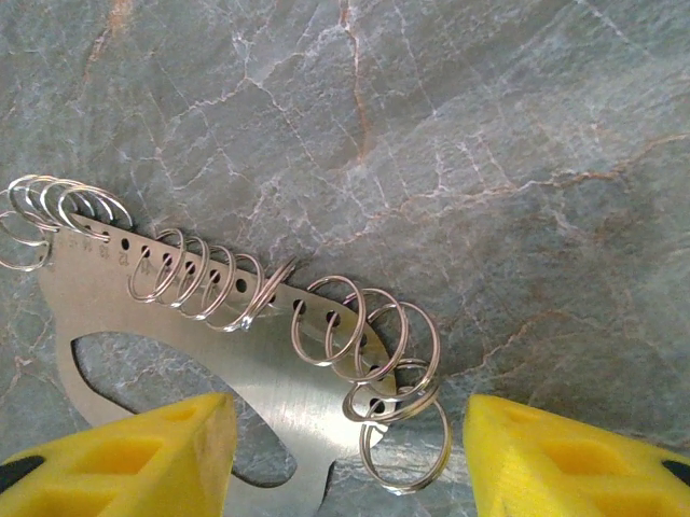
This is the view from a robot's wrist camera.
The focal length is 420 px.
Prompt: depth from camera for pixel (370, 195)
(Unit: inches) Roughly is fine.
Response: Close to 4 inches.

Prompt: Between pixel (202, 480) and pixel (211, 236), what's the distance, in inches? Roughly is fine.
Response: That's roughly 3 inches.

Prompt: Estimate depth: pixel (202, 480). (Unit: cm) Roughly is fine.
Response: Close to 8 centimeters.

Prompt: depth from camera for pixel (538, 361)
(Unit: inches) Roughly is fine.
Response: 4 inches from the camera.

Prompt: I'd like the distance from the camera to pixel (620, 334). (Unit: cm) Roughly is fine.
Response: 8 centimeters.

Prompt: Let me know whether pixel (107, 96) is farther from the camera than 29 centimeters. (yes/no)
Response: No.

